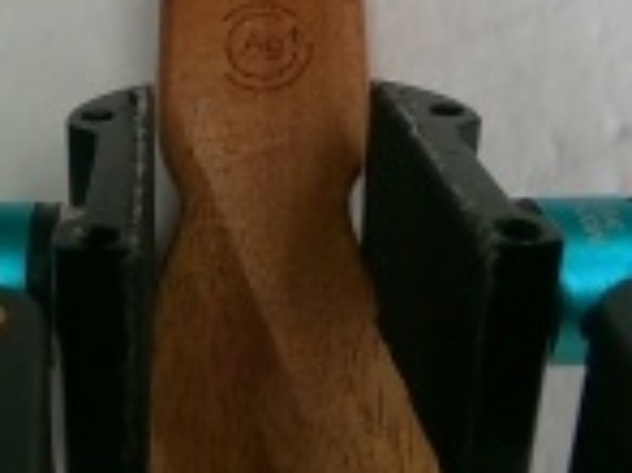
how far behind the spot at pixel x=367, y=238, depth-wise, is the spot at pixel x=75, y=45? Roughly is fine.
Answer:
1 in
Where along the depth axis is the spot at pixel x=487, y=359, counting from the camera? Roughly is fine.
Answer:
3 in
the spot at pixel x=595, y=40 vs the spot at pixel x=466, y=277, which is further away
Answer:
the spot at pixel x=595, y=40
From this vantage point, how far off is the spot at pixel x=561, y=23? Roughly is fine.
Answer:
5 in
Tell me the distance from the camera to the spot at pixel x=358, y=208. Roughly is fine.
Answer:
4 in
